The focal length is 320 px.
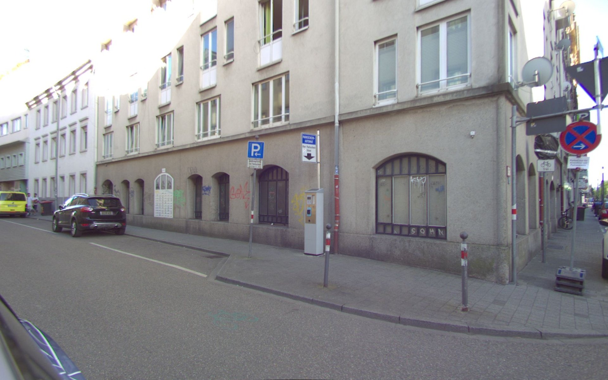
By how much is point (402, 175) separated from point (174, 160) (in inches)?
395

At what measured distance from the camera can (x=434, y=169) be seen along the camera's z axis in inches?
275

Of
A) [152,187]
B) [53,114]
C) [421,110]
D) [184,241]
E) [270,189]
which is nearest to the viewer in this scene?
[421,110]

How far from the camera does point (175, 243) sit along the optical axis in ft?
36.0

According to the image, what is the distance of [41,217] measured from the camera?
24178 mm

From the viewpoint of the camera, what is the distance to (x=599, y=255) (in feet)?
29.5

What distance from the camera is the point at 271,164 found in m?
9.92

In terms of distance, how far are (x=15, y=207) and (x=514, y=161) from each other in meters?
29.8

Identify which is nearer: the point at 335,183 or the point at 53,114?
the point at 335,183

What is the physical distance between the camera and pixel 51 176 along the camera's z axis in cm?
2539

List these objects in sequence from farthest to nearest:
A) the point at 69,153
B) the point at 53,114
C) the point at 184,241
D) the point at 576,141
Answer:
1. the point at 53,114
2. the point at 69,153
3. the point at 184,241
4. the point at 576,141

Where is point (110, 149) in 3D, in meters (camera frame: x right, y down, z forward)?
(-11.28, -2.30, 18.86)

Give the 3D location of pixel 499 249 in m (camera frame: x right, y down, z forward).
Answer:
(3.74, 1.10, 5.92)

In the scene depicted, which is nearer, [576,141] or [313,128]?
[576,141]

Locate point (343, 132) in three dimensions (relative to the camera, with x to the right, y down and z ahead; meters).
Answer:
(1.15, -1.43, 8.24)

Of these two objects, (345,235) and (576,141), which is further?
(345,235)

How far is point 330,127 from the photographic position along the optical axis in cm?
843

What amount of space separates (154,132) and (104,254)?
781cm

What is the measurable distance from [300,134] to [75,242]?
8669mm

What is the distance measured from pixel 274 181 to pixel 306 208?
1992 millimetres

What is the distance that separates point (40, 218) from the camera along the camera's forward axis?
2294cm

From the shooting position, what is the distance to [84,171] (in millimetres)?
20980

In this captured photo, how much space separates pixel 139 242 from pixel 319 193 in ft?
24.0
